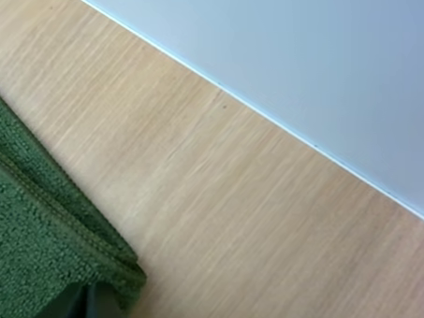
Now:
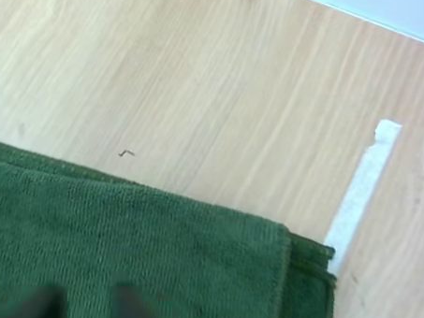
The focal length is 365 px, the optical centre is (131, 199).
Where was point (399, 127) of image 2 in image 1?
out of view
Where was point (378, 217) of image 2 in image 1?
out of view
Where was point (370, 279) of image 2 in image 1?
out of view
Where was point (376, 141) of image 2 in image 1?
out of view
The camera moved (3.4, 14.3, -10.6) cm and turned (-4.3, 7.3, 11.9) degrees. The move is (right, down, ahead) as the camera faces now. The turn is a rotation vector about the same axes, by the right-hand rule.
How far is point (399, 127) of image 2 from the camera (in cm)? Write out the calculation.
Same point in image 1: out of view, so can't triangulate
Depth by eye ≈ 21.0 cm
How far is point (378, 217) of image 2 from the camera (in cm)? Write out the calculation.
Same point in image 1: out of view, so can't triangulate
Depth by eye ≈ 20.0 cm
